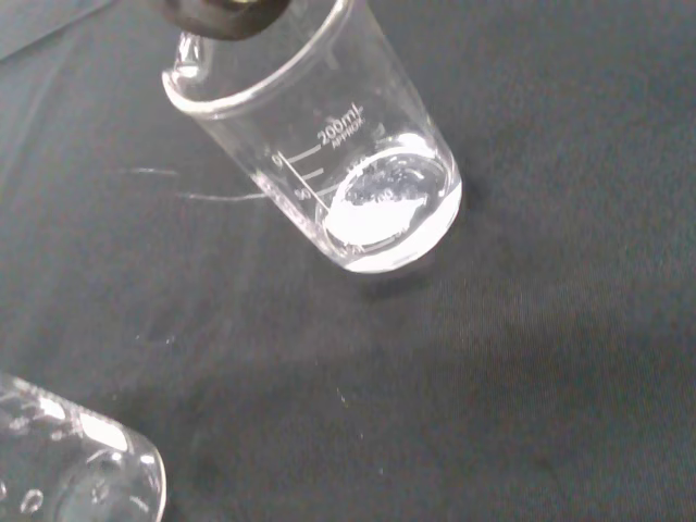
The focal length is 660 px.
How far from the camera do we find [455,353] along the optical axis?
0.221m

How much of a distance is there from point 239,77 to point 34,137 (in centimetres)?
31.1

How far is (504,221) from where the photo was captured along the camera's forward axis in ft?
0.787

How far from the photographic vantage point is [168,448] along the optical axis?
0.261 metres

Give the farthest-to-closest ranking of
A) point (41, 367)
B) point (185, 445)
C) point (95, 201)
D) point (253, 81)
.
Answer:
1. point (95, 201)
2. point (41, 367)
3. point (185, 445)
4. point (253, 81)

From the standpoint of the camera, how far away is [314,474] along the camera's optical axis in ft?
0.729

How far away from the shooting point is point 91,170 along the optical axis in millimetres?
412

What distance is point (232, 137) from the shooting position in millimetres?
202

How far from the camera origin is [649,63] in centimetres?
24.6

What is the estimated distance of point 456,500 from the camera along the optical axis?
19.5 cm

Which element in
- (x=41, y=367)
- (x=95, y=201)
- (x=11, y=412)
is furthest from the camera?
(x=95, y=201)

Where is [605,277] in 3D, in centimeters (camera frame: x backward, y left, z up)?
(-21.0, -8.0, -0.5)

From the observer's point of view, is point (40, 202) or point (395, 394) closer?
point (395, 394)

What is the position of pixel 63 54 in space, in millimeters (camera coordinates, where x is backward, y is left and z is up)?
(-533, 228, 165)

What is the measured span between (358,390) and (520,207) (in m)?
0.088

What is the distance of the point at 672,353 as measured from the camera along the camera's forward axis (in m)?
0.188

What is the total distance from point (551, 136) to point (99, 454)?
0.644ft

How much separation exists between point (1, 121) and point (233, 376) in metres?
0.379

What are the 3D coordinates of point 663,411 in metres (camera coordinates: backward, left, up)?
(-0.181, -0.085, -0.041)

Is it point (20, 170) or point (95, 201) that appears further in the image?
point (20, 170)

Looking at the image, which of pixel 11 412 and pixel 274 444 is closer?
pixel 11 412

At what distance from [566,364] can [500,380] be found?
2.0 centimetres

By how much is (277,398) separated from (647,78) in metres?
0.179
